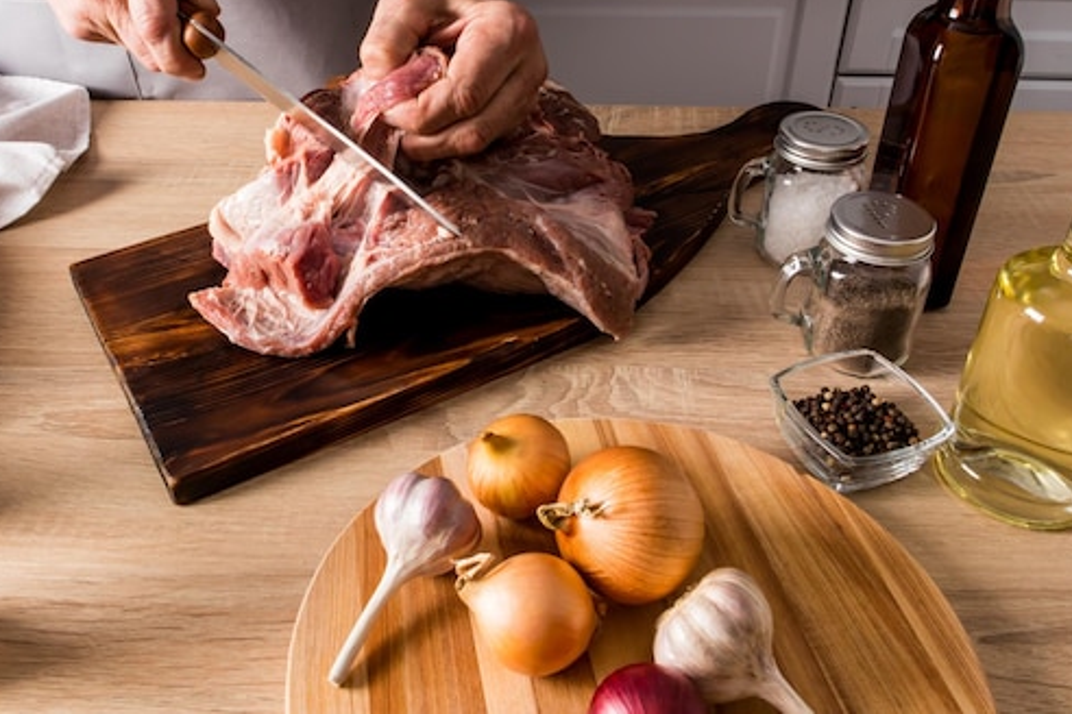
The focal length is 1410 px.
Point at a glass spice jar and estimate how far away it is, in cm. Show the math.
Location: (861, 277)
Edge pixels: (809, 351), (914, 203)
Span in pixels = sqrt((914 - 809)**2 + (351 - 203)**2) = 181 px
True span ~ 10.1 cm
Distance = focal length * true span / span in pixels = 1410 * 10.1 / 181 = 78.7 cm
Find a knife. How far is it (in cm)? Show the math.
Location: (295, 107)
Edge pixels: (181, 18), (458, 234)
Span in pixels = sqrt((458 - 181)**2 + (234 - 18)**2) = 351 px
True span ~ 21.0 cm
Distance = focal length * true span / span in pixels = 1410 * 21.0 / 351 = 84.4 cm
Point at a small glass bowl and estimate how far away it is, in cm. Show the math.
Location: (885, 390)
Edge pixels: (772, 392), (944, 442)
Span in pixels = sqrt((944 - 772)**2 + (442 - 392)**2) = 179 px
True span ~ 9.6 cm
Distance = focal length * true span / span in pixels = 1410 * 9.6 / 179 = 75.6 cm
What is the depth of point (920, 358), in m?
0.819
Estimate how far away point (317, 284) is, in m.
0.830
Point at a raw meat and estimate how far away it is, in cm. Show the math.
Location: (391, 242)
Edge pixels: (216, 242), (630, 199)
Span in pixels = sqrt((630 - 216)**2 + (242 - 199)**2) = 416 px
True span ~ 24.9 cm
Distance = focal length * true span / span in pixels = 1410 * 24.9 / 416 = 84.4 cm
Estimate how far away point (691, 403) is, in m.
0.787
